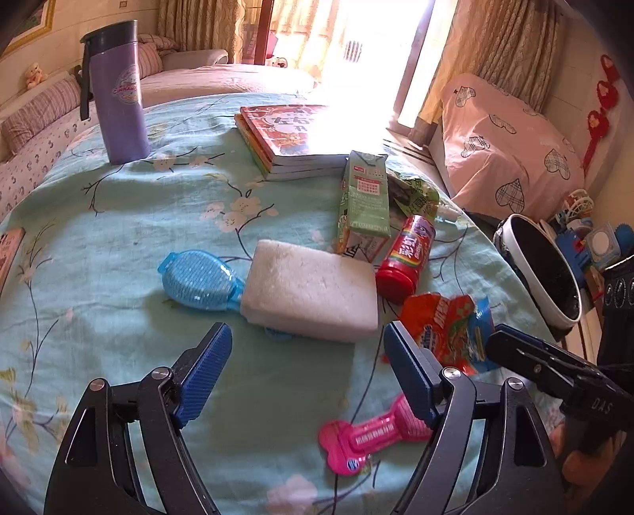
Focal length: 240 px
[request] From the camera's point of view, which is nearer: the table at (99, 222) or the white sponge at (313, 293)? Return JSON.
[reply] {"answer": "white sponge"}
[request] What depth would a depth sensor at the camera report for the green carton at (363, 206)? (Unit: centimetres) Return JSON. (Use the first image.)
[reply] {"answer_cm": 17.2}
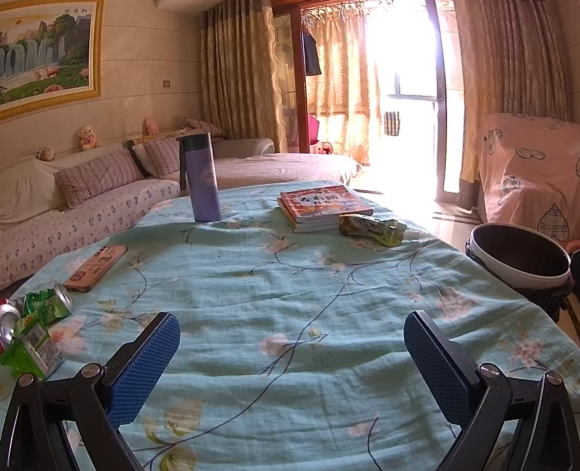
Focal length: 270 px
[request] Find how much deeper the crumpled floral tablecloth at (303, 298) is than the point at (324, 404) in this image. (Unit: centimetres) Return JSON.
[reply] {"answer_cm": 13.7}
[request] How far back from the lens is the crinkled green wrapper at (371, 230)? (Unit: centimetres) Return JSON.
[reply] {"answer_cm": 45.9}
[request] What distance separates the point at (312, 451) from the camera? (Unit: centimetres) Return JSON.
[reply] {"answer_cm": 14.9}
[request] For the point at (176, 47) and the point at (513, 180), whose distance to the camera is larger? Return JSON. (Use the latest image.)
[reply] {"answer": "point at (176, 47)"}
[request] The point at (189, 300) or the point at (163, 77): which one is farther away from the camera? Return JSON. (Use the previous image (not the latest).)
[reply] {"answer": "point at (163, 77)"}
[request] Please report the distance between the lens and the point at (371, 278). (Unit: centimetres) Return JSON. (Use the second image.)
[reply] {"answer_cm": 35.4}
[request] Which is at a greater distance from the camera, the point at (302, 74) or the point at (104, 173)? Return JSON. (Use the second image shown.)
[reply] {"answer": "point at (302, 74)"}
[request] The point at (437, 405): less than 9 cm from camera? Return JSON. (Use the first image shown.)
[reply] {"answer": true}
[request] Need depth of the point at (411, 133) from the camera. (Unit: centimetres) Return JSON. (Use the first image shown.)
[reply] {"answer_cm": 176.2}
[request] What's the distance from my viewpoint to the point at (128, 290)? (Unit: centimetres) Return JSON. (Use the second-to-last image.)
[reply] {"answer_cm": 14.8}
